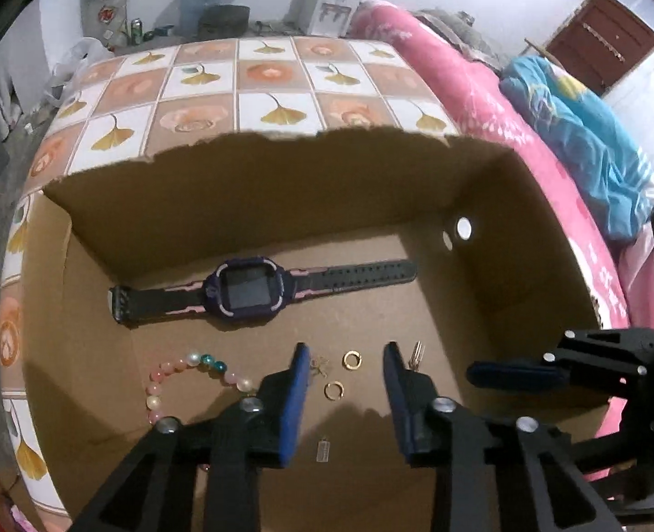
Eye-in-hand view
So how far away from us is the spot at pixel (242, 68) in this picture? Reply in plain English.
The spot at pixel (242, 68) sits about 30.5cm away.
Taking depth into account, what's the distance between the spot at pixel (168, 85) and the spot at pixel (330, 519)? Reply in plain English.
About 47.2cm, straight-line.
The spot at pixel (189, 312) or the spot at pixel (174, 79): which one is nearer the camera? Reply in plain English.
the spot at pixel (189, 312)
Can you tell me whether the spot at pixel (506, 97) or the spot at pixel (321, 494) is closer to the camera? Reply in plain English.
The spot at pixel (321, 494), it seems.
If I'm looking through this camera, how far away is the spot at pixel (330, 519)? Reply in plain English.
I'd say 13.7cm.
